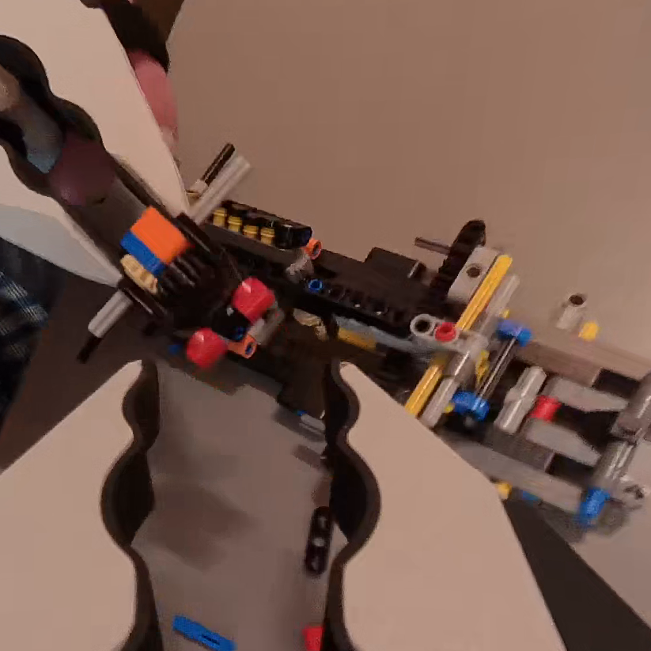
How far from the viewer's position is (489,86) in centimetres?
28.9

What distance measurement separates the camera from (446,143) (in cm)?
28.2

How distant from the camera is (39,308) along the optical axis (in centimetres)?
35.3

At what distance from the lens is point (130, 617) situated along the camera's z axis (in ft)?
0.221

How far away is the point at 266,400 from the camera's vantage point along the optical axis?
247mm

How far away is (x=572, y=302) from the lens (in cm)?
23.2

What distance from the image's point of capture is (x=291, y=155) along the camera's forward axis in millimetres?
301
